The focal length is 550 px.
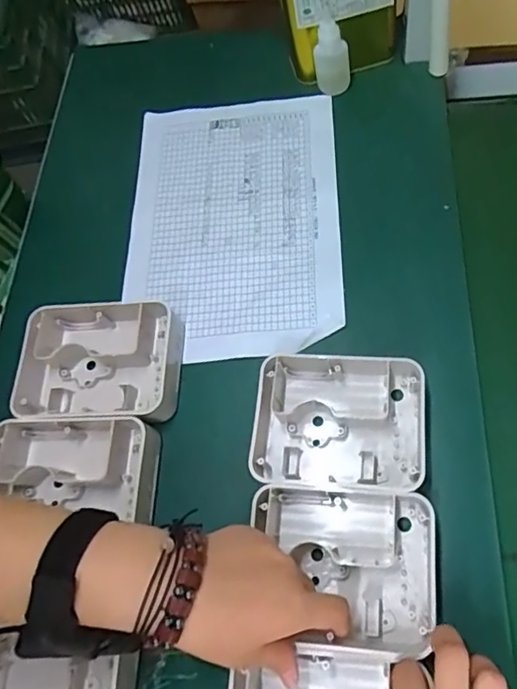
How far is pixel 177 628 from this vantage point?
31.2 cm

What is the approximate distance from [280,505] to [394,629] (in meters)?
0.115

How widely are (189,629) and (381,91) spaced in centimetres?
51.5

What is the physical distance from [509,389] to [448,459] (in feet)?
0.262

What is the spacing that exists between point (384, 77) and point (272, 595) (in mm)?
506

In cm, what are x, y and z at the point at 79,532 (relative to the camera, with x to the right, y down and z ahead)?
(-9.9, 10.3, 33.3)

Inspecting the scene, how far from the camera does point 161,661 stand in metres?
0.431

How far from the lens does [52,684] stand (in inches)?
17.27

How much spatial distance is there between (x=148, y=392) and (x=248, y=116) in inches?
12.17

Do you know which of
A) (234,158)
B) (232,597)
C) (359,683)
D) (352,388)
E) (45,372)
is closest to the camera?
(232,597)

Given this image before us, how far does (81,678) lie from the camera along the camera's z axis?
0.423 meters

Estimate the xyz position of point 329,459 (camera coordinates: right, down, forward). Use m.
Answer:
(0.057, 0.091, 0.447)

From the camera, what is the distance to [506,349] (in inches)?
17.76

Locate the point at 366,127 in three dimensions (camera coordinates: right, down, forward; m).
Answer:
(0.113, -0.227, 0.548)

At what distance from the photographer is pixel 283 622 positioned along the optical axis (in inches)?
13.34

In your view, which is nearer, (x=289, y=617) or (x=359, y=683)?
(x=289, y=617)

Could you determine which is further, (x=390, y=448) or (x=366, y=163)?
(x=366, y=163)

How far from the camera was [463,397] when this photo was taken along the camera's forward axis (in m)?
0.447

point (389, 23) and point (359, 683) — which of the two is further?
point (389, 23)

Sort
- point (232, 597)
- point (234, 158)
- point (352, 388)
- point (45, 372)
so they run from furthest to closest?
1. point (234, 158)
2. point (45, 372)
3. point (352, 388)
4. point (232, 597)

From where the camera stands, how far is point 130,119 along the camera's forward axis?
726mm

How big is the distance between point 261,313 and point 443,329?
0.537ft

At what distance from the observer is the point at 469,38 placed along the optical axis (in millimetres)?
1130
